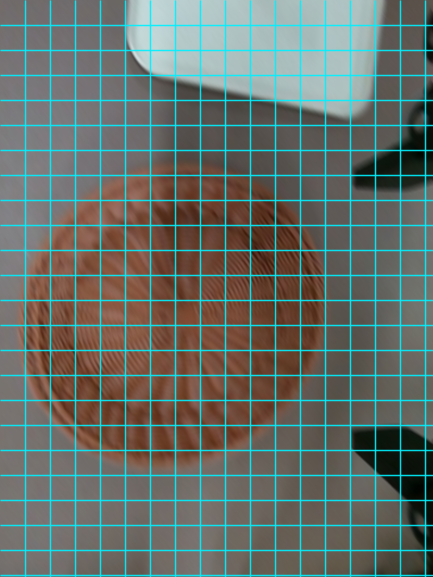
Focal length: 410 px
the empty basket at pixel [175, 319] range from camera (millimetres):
420
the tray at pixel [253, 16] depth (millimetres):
395
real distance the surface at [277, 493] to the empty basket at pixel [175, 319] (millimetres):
278
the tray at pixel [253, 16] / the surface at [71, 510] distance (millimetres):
548
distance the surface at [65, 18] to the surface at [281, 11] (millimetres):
211
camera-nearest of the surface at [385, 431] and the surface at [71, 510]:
surface at [385, 431]
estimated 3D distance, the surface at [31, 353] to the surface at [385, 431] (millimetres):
290
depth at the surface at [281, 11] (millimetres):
402
